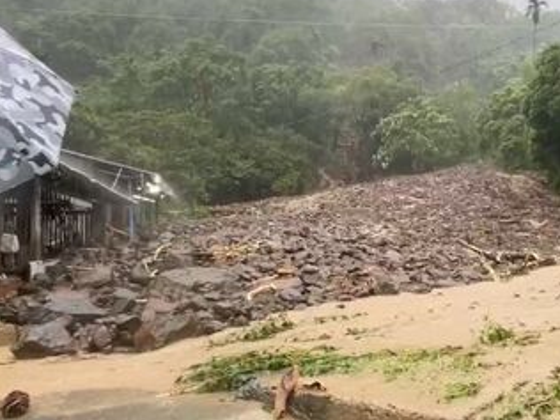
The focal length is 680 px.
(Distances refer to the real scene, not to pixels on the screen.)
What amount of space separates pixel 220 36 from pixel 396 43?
17118 millimetres

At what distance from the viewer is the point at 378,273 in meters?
9.88

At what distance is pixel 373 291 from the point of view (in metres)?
9.05

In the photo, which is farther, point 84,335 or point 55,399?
point 84,335

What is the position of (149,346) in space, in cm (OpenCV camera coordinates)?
(-135, 142, 705)

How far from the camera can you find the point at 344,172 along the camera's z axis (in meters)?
40.2

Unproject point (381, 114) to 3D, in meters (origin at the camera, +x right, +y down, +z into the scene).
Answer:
(5.95, -5.54, 39.29)

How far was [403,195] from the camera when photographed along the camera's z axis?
2353cm

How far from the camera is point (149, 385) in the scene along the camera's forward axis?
4.63 metres

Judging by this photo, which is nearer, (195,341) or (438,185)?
(195,341)

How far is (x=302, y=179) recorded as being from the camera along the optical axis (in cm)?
3611

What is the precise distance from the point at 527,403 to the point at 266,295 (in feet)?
21.3

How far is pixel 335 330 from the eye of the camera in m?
6.31

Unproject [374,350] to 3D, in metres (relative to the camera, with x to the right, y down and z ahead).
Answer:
(0.65, 0.96, 4.58)

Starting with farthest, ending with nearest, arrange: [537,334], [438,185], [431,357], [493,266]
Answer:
[438,185], [493,266], [537,334], [431,357]

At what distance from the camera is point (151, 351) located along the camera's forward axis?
682 centimetres

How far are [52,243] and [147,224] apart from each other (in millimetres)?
7225

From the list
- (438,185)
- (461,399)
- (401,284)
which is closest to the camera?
(461,399)

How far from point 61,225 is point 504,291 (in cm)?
1042

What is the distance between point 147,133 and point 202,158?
335cm

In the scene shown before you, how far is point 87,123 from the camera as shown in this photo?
80.3 feet

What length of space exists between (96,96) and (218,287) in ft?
89.5

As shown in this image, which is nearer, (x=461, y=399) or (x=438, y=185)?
(x=461, y=399)
